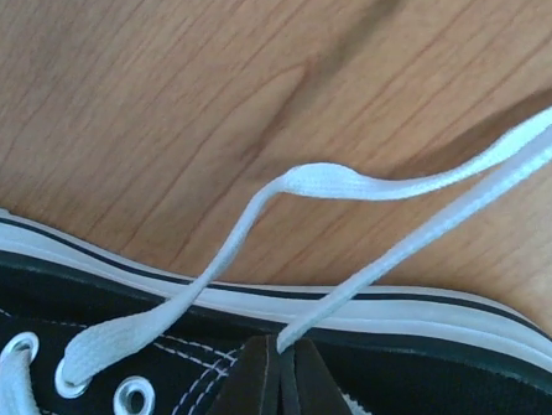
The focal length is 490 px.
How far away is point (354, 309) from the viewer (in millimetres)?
117

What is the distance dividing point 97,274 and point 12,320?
24mm

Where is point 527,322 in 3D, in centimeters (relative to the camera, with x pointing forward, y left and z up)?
(11.8, -6.1, -2.8)

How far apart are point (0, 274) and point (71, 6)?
78 millimetres

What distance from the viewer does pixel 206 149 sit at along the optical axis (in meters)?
0.14

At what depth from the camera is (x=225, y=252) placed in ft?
0.46

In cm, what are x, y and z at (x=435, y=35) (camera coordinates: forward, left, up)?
(11.1, -3.7, 4.0)

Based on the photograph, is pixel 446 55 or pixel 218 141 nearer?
pixel 446 55

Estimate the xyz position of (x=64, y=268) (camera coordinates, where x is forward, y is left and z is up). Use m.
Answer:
(0.137, 0.060, -0.017)

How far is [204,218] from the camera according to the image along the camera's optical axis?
14.2 centimetres

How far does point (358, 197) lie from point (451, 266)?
0.097 ft

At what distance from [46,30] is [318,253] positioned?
10.2cm

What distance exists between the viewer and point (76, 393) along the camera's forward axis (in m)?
0.11

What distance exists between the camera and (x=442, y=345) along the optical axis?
0.325 ft

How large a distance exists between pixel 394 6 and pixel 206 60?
50mm

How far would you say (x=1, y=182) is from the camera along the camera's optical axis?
6.33 inches

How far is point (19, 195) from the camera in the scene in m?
0.16

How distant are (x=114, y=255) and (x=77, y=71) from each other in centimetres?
5.7

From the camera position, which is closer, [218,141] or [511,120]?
[511,120]

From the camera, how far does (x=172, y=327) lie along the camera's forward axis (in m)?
0.13
